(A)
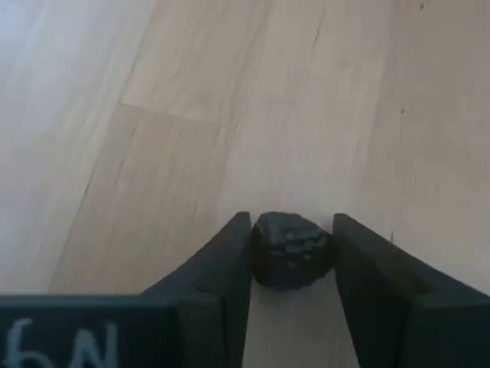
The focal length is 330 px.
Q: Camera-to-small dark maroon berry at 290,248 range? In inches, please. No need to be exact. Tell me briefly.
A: Close to 4 inches.
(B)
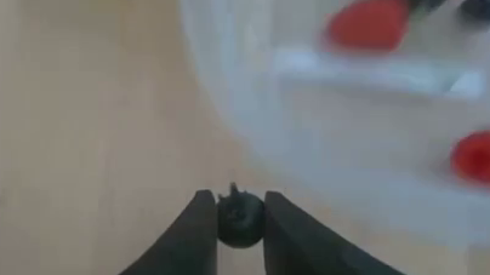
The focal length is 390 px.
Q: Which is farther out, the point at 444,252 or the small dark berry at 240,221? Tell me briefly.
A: the point at 444,252
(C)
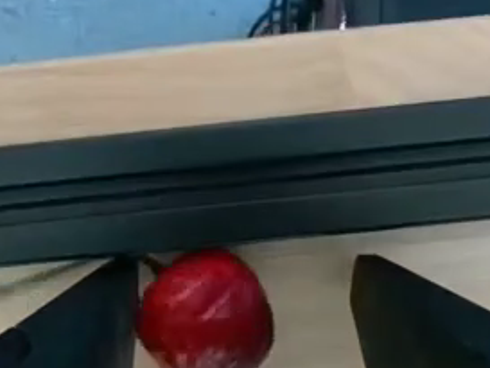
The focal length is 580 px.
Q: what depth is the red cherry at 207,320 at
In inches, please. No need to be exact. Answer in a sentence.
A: The red cherry at 207,320 sits about 4 inches away.
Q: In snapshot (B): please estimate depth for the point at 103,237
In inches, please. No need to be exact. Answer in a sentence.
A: The camera is 6 inches from the point at 103,237.
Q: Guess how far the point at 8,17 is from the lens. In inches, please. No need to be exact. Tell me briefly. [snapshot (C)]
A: Estimated at 30 inches.
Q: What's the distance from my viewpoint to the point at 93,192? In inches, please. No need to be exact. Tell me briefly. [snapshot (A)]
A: Somewhere near 5 inches.
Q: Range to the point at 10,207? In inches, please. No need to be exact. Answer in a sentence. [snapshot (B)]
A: It's 5 inches away.
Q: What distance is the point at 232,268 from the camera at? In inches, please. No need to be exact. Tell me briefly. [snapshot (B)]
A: Around 6 inches.
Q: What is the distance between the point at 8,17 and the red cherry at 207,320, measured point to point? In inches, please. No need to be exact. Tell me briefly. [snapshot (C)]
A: Somewhere around 31 inches.
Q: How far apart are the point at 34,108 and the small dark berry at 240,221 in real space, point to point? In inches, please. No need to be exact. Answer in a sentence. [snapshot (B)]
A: The distance is about 4 inches.
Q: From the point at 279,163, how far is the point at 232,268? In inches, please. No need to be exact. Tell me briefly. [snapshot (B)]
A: Best guess: 2 inches.
